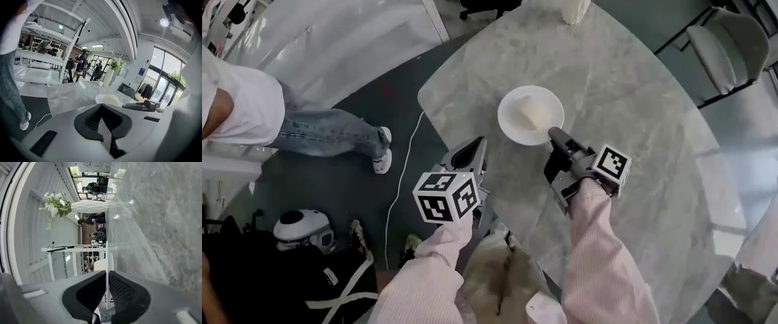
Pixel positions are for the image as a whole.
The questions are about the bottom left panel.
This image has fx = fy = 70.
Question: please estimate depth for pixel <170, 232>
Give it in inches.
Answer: Approximately 2.1 in.

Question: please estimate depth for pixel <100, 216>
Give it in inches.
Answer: Approximately 76.7 in.

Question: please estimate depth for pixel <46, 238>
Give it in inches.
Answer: Approximately 91.2 in.

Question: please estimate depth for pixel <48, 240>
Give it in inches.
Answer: Approximately 94.9 in.

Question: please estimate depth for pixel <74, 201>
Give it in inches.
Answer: Approximately 195.8 in.

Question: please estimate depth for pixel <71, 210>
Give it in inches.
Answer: Approximately 14.6 in.

